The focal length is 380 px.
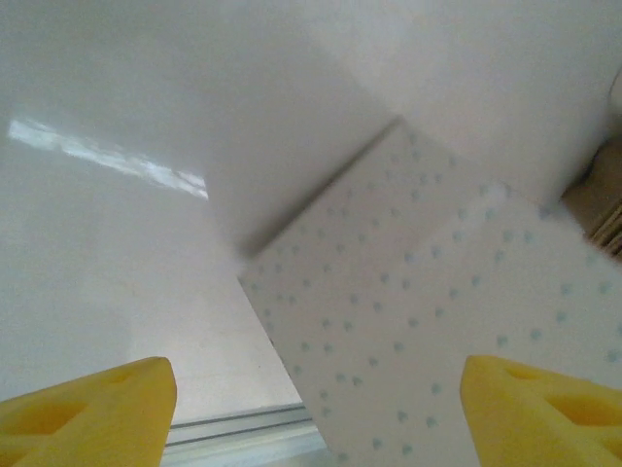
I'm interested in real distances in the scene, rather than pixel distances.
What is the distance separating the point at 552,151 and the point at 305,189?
0.620ft

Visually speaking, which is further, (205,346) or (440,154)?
(205,346)

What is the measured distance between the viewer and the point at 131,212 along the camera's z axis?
0.154m

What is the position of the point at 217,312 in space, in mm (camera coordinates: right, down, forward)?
(-55, 46, 222)

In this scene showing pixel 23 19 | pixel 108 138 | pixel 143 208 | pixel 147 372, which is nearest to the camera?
pixel 147 372

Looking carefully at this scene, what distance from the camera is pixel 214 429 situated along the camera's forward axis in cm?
32.8

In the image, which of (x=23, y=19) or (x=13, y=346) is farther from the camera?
(x=13, y=346)

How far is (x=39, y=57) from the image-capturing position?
0.109m

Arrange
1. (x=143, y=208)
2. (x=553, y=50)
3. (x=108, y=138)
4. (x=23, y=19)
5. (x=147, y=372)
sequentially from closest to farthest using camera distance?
1. (x=147, y=372)
2. (x=23, y=19)
3. (x=108, y=138)
4. (x=143, y=208)
5. (x=553, y=50)

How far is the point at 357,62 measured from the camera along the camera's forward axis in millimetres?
153

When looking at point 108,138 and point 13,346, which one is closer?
point 108,138

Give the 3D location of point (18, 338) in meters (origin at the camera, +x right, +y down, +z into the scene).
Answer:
(-0.133, 0.048, 0.172)

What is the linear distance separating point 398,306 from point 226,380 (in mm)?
179

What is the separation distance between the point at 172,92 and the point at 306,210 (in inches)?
3.38

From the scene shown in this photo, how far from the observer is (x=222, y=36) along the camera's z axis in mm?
126

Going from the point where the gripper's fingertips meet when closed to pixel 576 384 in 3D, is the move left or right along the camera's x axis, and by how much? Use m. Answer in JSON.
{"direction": "right", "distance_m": 0.050}

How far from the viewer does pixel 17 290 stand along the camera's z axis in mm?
156

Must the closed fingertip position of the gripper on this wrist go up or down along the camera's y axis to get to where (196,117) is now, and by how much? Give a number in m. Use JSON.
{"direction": "up", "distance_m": 0.077}

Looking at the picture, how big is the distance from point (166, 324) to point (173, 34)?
0.149m

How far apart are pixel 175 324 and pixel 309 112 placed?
13.7 cm

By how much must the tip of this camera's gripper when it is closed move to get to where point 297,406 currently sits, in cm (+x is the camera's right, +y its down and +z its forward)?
(-1.5, 13.4, 27.9)

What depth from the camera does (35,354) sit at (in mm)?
183

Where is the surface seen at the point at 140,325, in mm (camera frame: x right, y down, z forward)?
(-90, 49, 201)

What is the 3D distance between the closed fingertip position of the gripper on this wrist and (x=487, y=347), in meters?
0.074

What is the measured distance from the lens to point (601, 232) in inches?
10.92

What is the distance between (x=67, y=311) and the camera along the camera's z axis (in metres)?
0.174

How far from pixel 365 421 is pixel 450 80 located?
0.155 metres
